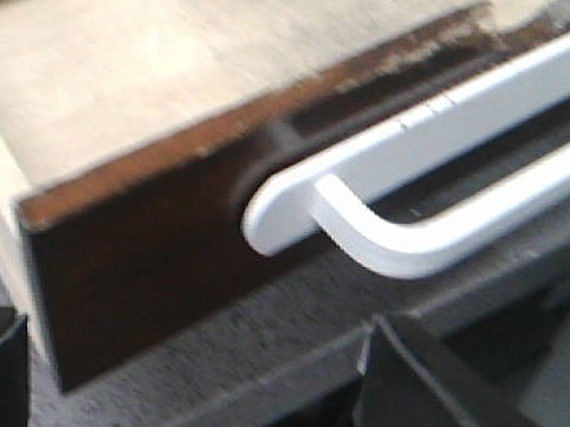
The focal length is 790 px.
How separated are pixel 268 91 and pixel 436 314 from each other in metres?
0.213

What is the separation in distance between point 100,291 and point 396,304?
21.2cm

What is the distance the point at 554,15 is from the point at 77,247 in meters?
0.162

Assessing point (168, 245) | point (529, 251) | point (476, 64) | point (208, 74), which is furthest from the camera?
point (529, 251)

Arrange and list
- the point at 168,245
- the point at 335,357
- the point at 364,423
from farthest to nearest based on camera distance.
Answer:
the point at 335,357 → the point at 168,245 → the point at 364,423

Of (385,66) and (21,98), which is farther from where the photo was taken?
(21,98)

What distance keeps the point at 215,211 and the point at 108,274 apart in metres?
0.030

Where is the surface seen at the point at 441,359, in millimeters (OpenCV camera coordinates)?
(19, 18, 102)

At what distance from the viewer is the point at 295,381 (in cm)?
36.6

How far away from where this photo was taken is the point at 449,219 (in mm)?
206

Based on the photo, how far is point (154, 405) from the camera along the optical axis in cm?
33.5

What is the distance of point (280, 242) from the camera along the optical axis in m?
0.216

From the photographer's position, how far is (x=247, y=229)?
0.206 metres

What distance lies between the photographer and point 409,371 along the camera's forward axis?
0.099m

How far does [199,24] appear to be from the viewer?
31.3 centimetres

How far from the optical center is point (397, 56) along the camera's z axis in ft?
0.662

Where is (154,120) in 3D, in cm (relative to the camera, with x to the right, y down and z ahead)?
(-4.7, -3.3, 28.0)

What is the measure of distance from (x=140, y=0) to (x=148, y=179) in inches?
6.64

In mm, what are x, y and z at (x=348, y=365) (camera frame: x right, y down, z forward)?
(29, 70, 381)

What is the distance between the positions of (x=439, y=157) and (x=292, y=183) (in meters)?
0.061

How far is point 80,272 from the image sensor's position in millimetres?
178

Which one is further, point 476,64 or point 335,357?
point 335,357

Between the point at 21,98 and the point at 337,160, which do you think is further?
the point at 21,98
